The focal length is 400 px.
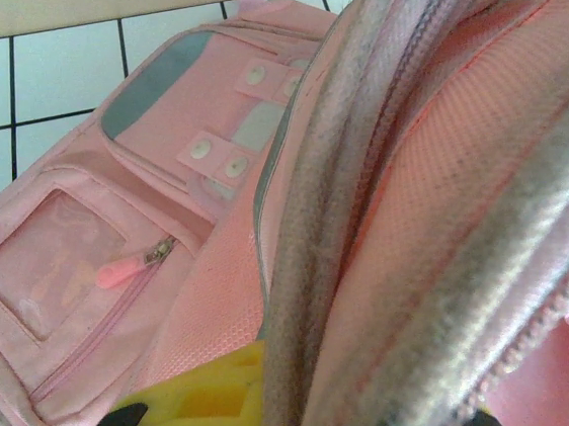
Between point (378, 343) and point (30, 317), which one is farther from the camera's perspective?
point (30, 317)

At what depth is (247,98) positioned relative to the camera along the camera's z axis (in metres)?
0.277

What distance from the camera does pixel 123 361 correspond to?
220mm

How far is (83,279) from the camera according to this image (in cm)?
24.2

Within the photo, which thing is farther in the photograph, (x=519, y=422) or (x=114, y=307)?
(x=114, y=307)

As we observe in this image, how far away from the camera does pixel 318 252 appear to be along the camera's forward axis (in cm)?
6.7

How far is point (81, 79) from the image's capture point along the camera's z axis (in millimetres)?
359

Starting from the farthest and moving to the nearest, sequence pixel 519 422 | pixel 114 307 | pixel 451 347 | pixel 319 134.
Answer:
pixel 114 307
pixel 519 422
pixel 319 134
pixel 451 347

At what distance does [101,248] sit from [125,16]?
0.254 meters

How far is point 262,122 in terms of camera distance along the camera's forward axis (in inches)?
10.54

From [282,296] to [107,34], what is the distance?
39.5 centimetres

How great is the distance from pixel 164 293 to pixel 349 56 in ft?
0.652

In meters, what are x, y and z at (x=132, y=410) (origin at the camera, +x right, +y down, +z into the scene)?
(-0.024, 0.031, 0.063)

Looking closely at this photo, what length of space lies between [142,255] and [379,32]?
208 mm

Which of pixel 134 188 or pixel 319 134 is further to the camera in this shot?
pixel 134 188

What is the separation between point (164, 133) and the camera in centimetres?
26.9

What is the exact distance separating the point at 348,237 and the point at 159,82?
0.853 feet

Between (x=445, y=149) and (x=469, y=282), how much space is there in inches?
0.93

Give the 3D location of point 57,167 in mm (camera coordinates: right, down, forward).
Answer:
(-149, -30, 261)

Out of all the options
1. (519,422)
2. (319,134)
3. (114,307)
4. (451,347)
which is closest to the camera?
(451,347)

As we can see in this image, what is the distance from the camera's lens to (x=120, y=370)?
218 mm

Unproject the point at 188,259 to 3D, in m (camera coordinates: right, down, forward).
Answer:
(-0.057, 0.028, 0.241)

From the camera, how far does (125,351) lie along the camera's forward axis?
0.223 meters
